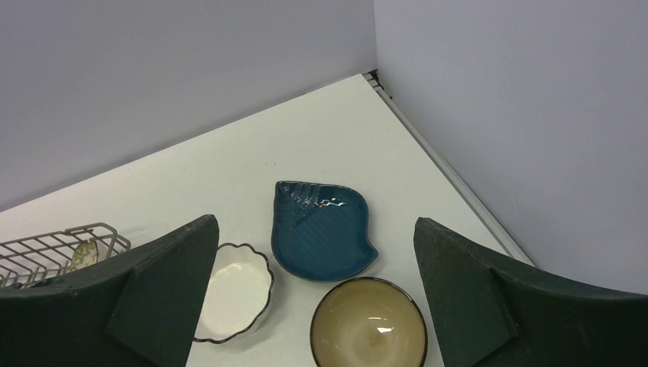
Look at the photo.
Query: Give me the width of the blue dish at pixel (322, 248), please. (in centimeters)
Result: Best guess: 14.8 centimeters.
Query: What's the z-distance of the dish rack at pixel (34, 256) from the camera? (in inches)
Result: 24.3 inches, roughly.
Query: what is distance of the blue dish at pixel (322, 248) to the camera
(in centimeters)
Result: The camera is 49.9 centimeters from the blue dish at pixel (322, 248).
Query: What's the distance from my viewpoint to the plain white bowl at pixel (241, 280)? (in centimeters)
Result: Roughly 50.0 centimeters.
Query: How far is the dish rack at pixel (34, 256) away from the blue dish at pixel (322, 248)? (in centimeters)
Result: I get 55.8 centimeters.
